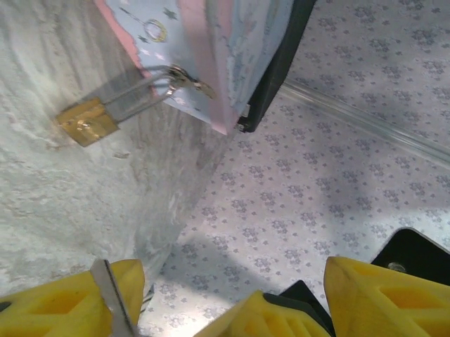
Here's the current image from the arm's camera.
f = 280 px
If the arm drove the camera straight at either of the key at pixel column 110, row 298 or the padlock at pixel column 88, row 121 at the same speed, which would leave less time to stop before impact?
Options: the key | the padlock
the key
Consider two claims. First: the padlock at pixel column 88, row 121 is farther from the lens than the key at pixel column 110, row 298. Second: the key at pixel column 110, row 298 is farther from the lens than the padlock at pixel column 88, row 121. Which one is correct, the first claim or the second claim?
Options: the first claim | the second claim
the first claim
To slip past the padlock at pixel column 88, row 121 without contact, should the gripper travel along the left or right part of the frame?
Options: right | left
right
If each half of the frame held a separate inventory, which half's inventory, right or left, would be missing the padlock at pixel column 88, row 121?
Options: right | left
right
